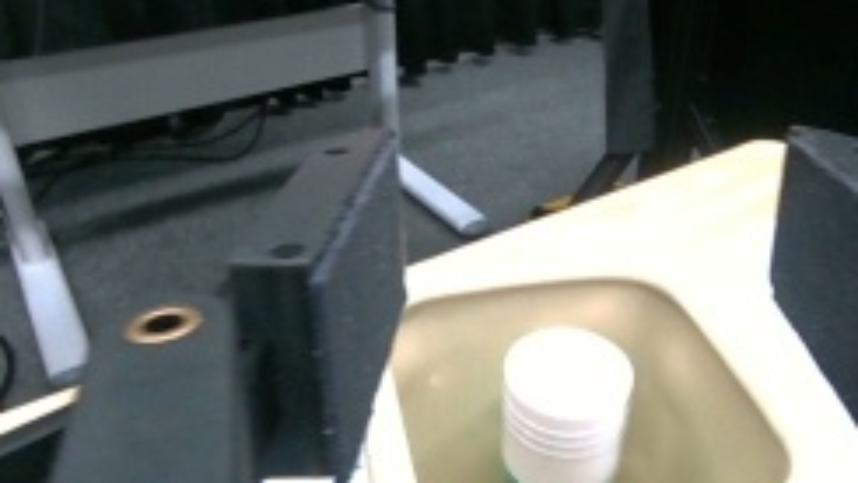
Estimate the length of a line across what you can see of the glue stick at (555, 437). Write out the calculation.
Actual size ≈ 2.4 cm
Edges: (506, 435), (621, 440)
Apparent size = √((621 - 506)² + (440 - 435)²) = 115 px
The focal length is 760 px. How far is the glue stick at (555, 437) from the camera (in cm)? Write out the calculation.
Distance = focal length × actual size / apparent size = 760 × 2.4 / 115 = 15.9 cm
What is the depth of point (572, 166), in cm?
187.2
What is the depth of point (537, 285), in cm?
18.2
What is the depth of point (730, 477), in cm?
16.3
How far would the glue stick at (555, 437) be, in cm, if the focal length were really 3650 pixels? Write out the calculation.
Distance = focal length × actual size / apparent size = 3650 × 2.4 / 115 = 76.2 cm
